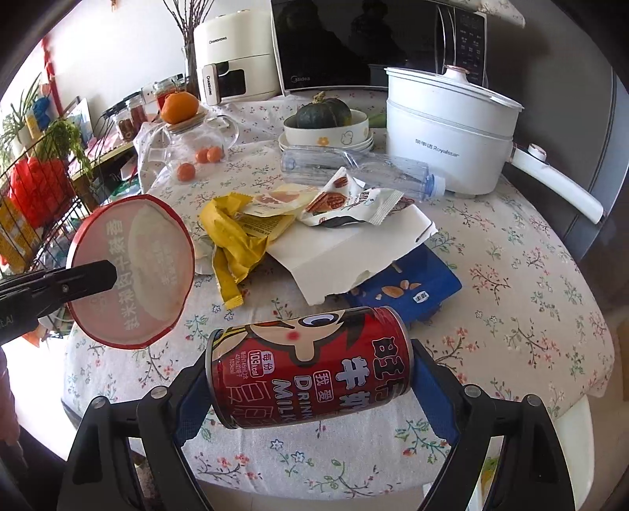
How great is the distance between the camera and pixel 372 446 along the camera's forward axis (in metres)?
0.141

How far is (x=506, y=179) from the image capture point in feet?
1.188

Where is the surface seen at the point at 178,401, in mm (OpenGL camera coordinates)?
(-47, -43, -65)

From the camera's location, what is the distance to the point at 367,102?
0.434 meters

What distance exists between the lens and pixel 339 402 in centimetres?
8.7

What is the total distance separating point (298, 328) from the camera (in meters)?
0.099

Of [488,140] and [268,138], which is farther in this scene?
[268,138]

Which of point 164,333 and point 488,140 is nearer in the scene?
point 164,333

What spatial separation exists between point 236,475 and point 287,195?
0.293 metres

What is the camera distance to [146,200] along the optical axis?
141 mm

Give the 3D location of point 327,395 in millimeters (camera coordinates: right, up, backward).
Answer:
(4, -46, -86)

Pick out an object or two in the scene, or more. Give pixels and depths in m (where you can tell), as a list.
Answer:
- yellow wrapper [232, 232]: 0.210 m
- squash [324, 117]: 0.329 m
- white electric pot [444, 130]: 0.243 m
- clear bottle [354, 165]
- snack packet [349, 202]
- red milk drink can [310, 367]: 0.087 m

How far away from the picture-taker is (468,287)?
21.7cm

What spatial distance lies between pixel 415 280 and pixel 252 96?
602 millimetres

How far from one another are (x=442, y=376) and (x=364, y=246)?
0.146m

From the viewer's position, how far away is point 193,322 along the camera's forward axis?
0.721 ft

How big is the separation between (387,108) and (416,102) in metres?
0.083
